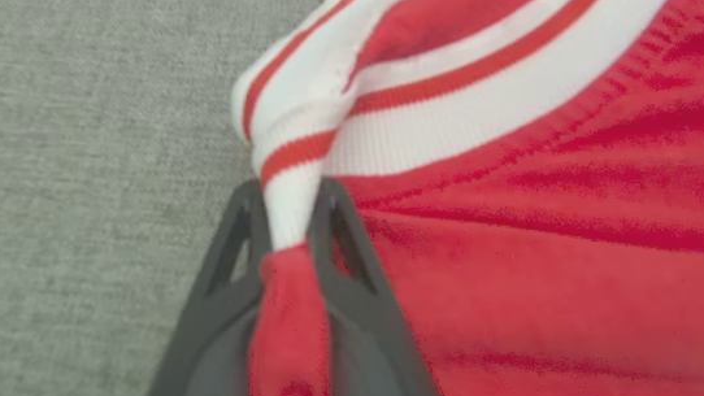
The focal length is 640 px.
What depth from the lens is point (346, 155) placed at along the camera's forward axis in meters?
0.117

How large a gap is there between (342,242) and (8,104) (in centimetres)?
8.8

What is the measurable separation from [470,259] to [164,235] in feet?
0.185

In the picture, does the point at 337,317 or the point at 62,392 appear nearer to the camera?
the point at 337,317

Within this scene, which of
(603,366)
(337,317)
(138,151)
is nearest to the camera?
(337,317)

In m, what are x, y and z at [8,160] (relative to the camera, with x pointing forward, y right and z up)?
(0.126, -0.071, 0.008)

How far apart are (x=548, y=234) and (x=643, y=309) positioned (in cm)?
1.8

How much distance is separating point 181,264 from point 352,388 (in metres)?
0.055

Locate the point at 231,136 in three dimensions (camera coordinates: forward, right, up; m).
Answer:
(0.131, -0.025, 0.013)

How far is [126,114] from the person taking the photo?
0.436 feet

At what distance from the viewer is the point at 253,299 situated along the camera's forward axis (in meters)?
0.081

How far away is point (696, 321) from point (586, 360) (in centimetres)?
1.9

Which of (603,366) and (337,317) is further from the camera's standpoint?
(603,366)

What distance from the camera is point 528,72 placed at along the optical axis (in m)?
0.124

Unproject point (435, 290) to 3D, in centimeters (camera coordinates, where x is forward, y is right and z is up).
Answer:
(10.6, 1.4, -1.5)

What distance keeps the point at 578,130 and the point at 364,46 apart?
4.3cm

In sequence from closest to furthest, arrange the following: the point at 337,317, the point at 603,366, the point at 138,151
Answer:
the point at 337,317, the point at 603,366, the point at 138,151

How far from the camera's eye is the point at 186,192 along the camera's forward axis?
0.124 metres

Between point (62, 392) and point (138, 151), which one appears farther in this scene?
point (138, 151)

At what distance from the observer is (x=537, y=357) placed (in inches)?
3.99

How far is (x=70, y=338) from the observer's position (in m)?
0.108

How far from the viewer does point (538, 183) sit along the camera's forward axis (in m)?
0.118

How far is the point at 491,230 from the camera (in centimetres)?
11.2
